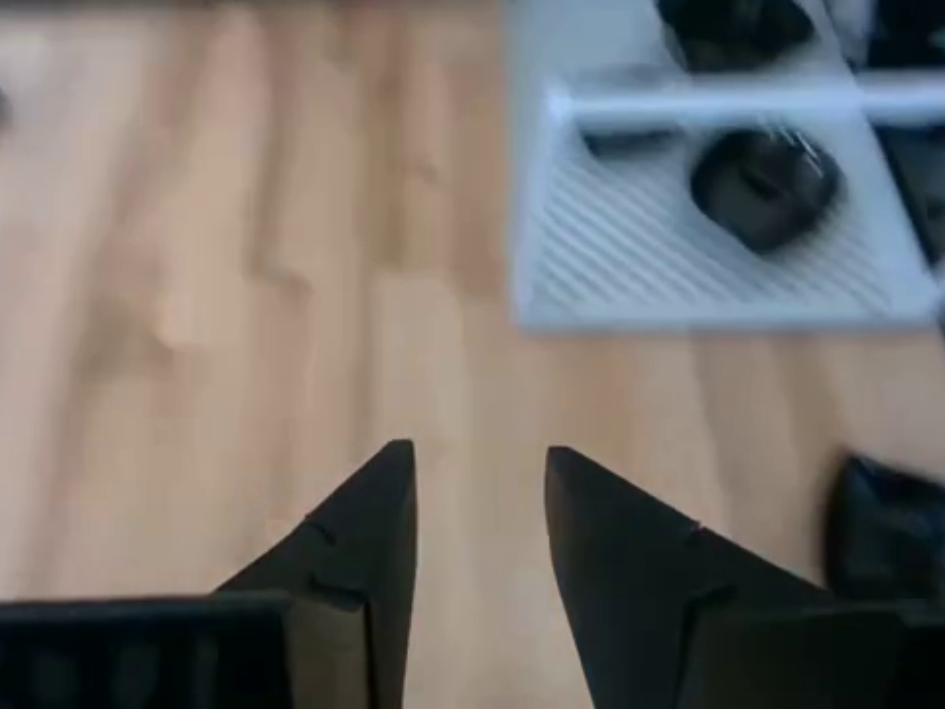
Q1. Horizontal and vertical move so the jaws point at the black dish at (x=766, y=178)?
A. 0.184 m left; 0.029 m up
B. 0.184 m left; 0.029 m down
C. 0.184 m right; 0.029 m up
D. 0.184 m right; 0.029 m down
A1. C. 0.184 m right; 0.029 m up

Q2. How far into the scene is the black dish at (x=766, y=178), counting from the camera?
A. 0.365 m
B. 0.169 m
C. 1.713 m
D. 0.791 m
A2. A. 0.365 m

